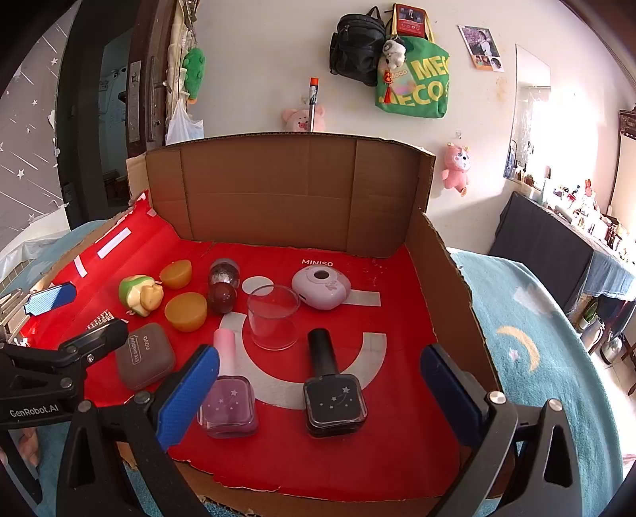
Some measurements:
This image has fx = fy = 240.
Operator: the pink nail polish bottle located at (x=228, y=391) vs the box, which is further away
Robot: The box.
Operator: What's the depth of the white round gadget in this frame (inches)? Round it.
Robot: 8 inches.
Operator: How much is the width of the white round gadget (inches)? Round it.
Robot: 2 inches.
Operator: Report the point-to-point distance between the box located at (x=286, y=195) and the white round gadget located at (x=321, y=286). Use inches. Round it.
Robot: 5 inches.
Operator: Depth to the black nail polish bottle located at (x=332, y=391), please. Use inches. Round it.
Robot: 5 inches.
